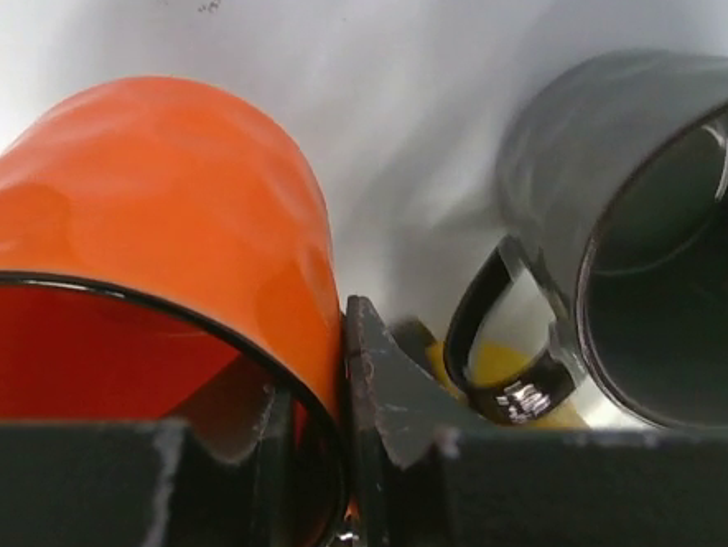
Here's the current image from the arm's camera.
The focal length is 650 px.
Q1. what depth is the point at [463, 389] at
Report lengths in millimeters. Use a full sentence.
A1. The camera is separated from the point at [463, 389] by 182 mm.

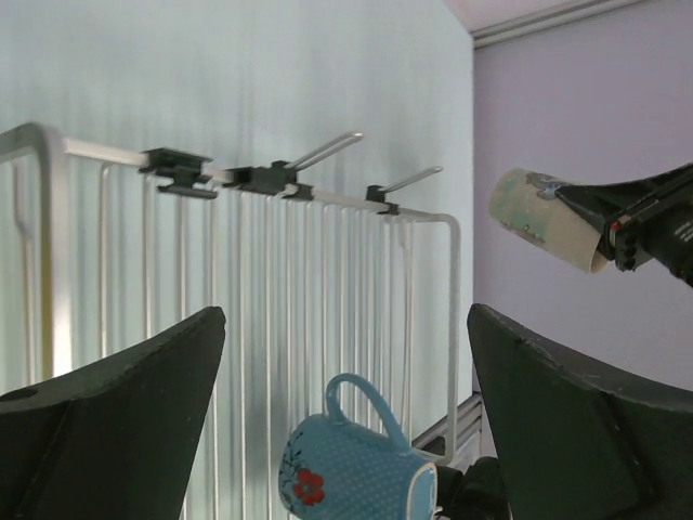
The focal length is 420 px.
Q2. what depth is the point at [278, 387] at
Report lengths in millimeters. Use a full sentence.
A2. The camera is separated from the point at [278, 387] by 390 mm.

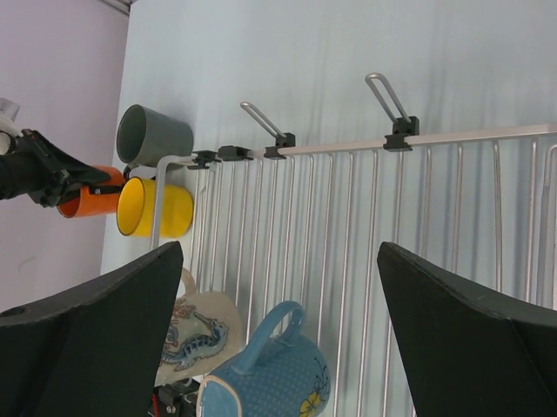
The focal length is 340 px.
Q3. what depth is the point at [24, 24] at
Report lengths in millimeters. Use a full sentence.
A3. The camera is separated from the point at [24, 24] by 659 mm.

